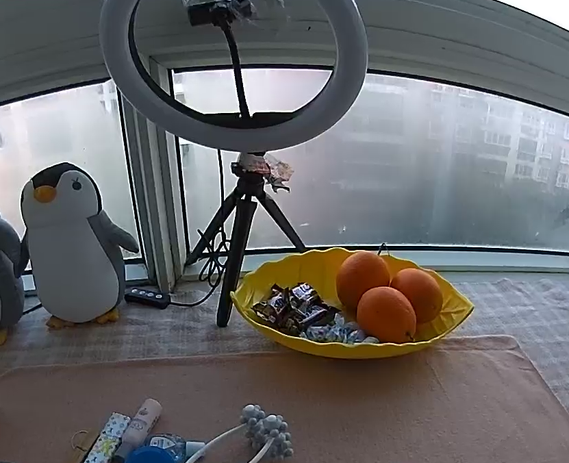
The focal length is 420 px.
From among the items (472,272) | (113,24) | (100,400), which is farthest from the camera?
(472,272)

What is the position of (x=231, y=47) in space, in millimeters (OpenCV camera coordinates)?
(-46, -197, 416)

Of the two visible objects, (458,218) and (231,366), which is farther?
(458,218)

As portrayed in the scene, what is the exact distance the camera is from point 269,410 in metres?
0.391

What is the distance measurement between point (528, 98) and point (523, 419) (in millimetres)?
483

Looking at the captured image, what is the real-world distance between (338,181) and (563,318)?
43.1cm

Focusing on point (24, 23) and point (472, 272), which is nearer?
point (24, 23)

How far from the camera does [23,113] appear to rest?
50.1 cm

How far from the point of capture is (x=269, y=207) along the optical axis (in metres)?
0.550

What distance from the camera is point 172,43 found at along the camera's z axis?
1.484ft

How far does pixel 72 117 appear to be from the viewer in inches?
20.54

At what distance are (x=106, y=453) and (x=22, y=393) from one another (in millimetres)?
156

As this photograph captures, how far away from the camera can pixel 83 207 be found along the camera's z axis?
470mm

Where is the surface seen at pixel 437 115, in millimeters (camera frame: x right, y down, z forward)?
(239, -191, 619)

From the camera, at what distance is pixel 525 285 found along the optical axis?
67.3 centimetres

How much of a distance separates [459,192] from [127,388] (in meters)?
0.590

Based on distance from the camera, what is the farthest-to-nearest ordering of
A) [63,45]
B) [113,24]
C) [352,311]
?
[352,311], [63,45], [113,24]

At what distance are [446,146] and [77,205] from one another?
1.786 feet

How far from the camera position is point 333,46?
490mm

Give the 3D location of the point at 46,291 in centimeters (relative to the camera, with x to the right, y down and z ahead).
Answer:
(-30.8, 6.6, 48.6)

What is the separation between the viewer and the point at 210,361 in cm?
45.5

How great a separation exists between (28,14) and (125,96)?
0.584 ft

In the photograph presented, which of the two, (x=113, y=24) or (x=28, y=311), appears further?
(x=28, y=311)
